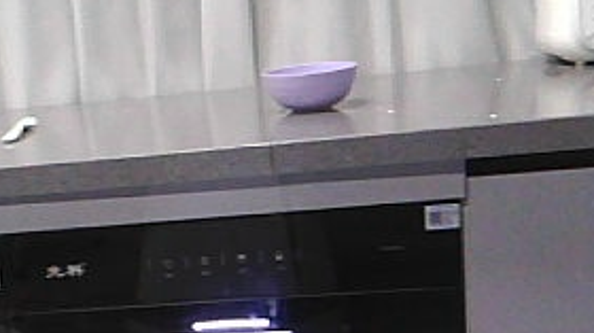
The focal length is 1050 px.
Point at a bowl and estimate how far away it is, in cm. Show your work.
Location: (317, 85)
Endpoints: (270, 93), (352, 81)
Apparent size = sqrt((352 - 270)^2 + (93 - 81)^2) = 83 px
Actual size: about 11.2 cm
Distance = focal length * actual size / apparent size = 1050 * 11.2 / 83 = 141.7 cm
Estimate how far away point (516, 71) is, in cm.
162.5
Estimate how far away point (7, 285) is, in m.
1.371
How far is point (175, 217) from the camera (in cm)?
131.0
